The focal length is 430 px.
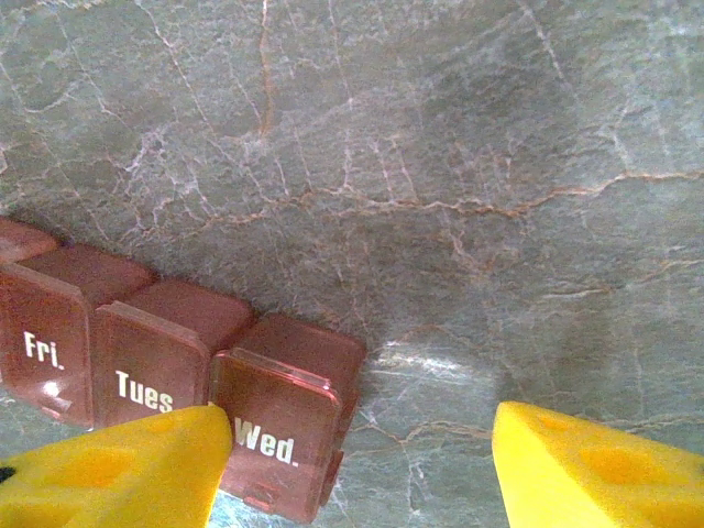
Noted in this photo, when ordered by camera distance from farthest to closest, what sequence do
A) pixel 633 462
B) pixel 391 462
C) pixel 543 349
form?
pixel 391 462 → pixel 543 349 → pixel 633 462

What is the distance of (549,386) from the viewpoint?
9.2cm

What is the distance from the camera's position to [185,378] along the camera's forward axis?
0.09 meters

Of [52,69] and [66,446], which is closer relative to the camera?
[66,446]

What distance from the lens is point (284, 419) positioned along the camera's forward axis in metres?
0.09

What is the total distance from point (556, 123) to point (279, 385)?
2.77 inches

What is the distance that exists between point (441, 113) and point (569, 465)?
63 millimetres

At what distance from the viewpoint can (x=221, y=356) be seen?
86 millimetres

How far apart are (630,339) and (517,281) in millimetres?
25

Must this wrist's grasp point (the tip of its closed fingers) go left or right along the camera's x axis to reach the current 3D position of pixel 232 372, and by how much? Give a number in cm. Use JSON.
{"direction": "left", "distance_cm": 2.5}

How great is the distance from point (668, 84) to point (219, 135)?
0.09 meters

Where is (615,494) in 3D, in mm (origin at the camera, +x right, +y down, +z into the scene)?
(35, 32, 57)

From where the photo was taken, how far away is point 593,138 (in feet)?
0.25

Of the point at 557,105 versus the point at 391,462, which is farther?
the point at 391,462

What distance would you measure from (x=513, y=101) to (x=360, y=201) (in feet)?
0.11

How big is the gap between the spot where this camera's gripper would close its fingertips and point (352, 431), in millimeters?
20

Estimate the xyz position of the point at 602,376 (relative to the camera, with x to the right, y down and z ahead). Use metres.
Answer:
(0.051, 0.024, 0.088)

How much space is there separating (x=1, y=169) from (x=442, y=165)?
0.382 ft

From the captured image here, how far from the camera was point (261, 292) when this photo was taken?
10.4 centimetres

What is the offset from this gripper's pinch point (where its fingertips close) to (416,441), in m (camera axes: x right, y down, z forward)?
(0.015, 0.010, 0.013)

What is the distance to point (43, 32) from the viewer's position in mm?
98

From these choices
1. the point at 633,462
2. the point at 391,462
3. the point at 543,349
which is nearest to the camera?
the point at 633,462

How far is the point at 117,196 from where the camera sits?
107 mm

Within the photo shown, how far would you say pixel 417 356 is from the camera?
0.10 meters

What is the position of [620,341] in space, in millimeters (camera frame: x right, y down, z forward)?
(53, 16, 85)

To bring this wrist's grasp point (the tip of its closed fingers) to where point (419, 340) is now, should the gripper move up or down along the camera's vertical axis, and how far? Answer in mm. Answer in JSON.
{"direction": "up", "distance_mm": 17}
